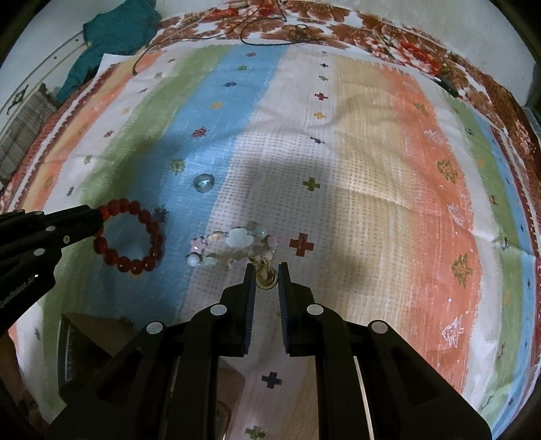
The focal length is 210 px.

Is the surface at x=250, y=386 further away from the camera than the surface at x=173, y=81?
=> nope
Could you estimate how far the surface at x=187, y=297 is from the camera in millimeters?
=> 155
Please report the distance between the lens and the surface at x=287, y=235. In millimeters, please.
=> 173
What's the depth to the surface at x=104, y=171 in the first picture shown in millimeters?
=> 211
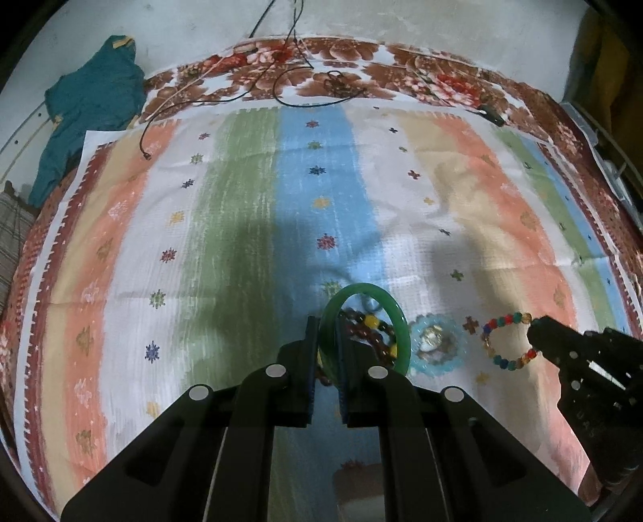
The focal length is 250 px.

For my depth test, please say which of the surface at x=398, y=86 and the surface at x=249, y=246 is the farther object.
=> surface at x=398, y=86
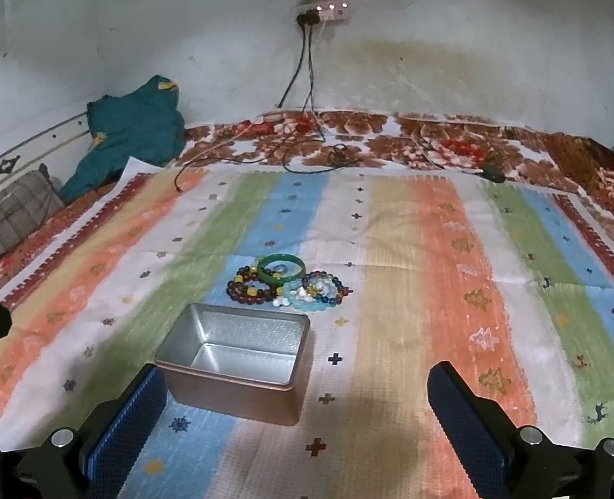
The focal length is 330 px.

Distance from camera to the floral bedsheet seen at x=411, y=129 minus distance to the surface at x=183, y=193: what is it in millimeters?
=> 160
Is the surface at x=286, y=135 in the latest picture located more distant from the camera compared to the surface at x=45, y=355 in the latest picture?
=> yep
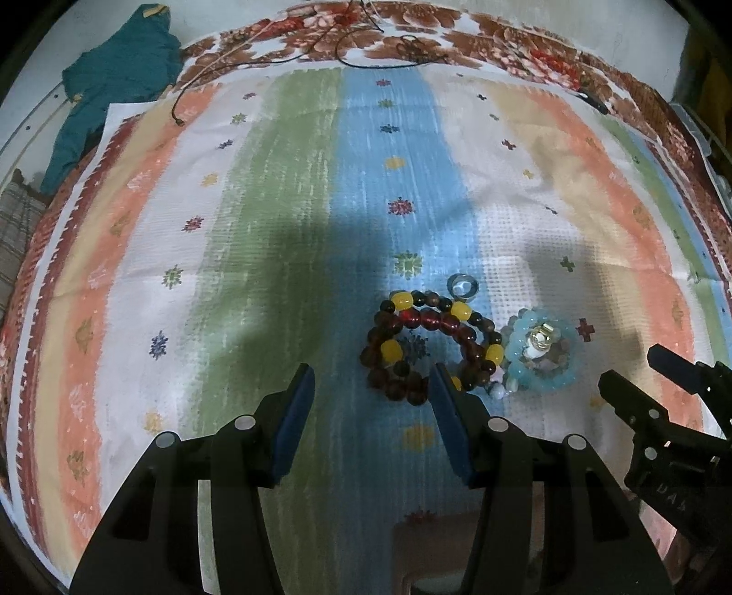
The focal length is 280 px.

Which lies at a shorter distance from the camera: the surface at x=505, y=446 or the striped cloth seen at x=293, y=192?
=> surface at x=505, y=446
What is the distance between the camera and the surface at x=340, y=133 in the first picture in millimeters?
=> 217
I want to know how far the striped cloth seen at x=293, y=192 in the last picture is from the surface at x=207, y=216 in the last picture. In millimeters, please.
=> 84
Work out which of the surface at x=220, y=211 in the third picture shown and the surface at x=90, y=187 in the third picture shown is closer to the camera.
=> surface at x=220, y=211 in the third picture shown
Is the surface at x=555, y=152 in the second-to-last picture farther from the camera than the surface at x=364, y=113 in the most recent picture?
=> yep
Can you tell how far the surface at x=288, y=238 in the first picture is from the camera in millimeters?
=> 172
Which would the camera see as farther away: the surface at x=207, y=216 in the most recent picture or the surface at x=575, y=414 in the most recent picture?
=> surface at x=207, y=216 in the most recent picture
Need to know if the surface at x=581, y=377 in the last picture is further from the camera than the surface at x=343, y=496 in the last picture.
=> yep
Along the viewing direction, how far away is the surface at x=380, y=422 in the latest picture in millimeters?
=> 158
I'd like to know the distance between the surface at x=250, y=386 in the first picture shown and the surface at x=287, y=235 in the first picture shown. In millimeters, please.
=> 130
